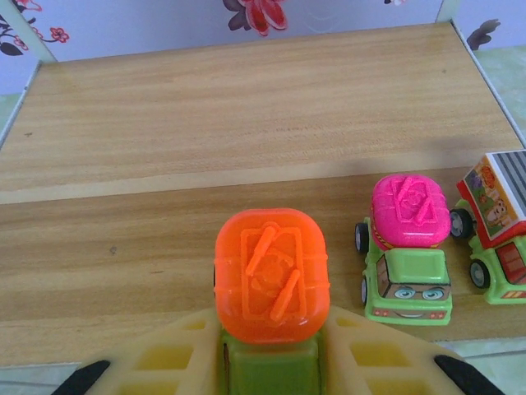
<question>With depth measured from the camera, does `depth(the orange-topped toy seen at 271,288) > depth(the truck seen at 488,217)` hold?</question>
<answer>no</answer>
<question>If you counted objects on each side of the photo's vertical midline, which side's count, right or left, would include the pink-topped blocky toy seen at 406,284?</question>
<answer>right</answer>
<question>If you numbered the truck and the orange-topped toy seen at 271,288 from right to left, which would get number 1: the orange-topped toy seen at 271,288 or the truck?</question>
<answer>the truck</answer>
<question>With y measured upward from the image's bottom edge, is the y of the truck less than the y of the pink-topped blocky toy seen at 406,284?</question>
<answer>no</answer>
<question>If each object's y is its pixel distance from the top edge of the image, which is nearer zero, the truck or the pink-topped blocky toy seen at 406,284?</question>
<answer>the truck</answer>
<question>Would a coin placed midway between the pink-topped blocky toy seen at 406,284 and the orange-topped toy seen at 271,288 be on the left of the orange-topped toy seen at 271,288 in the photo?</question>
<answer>no</answer>
